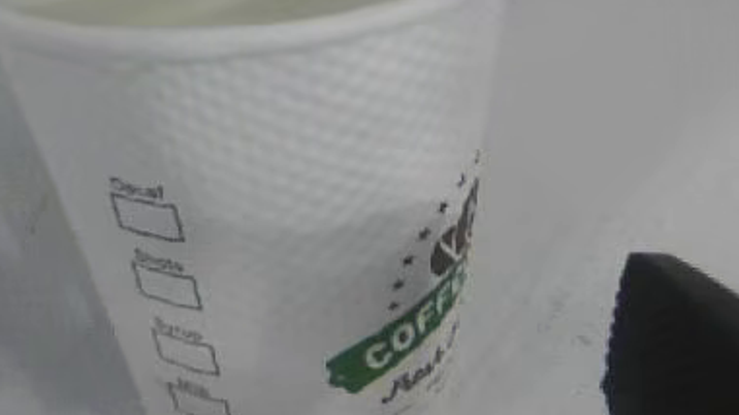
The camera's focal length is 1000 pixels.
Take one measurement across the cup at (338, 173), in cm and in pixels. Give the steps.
True span ≈ 7.0 cm
Edge pixels: (94, 282), (486, 109)
Span in pixels = sqrt((486 - 94)^2 + (282 - 109)^2) = 428 px
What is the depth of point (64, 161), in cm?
15.2
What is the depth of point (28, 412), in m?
0.259
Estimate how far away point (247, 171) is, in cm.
13.7
